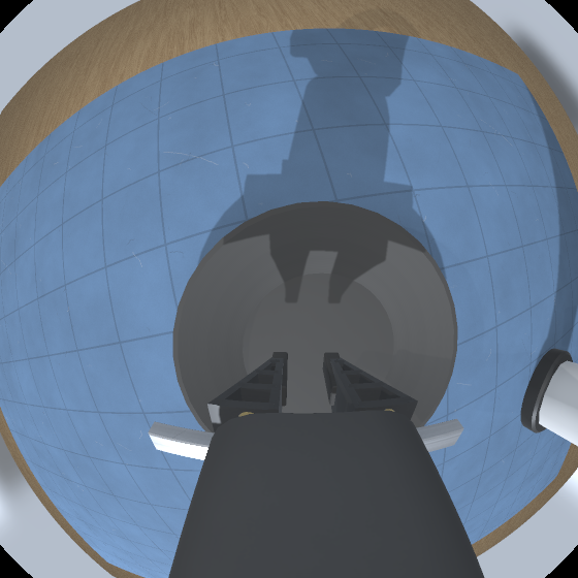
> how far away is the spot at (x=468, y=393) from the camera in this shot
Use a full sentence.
The distance from the camera to the spot at (x=468, y=393) is 13.5 cm.
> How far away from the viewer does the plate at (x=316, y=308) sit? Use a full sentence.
The plate at (x=316, y=308) lies at roughly 13.1 cm from the camera.
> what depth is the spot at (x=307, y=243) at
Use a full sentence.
From the viewpoint of this photo, the spot at (x=307, y=243) is 12.3 cm away.
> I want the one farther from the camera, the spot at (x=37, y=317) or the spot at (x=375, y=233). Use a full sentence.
Of the spot at (x=37, y=317) and the spot at (x=375, y=233), the camera is farther from the spot at (x=37, y=317).
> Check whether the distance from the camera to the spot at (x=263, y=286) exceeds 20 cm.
nope
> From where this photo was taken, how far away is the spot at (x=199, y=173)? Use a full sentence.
The range from the camera to the spot at (x=199, y=173) is 13.5 cm.
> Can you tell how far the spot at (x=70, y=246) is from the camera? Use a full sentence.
Relative to the camera, the spot at (x=70, y=246) sits at a depth of 13.6 cm.
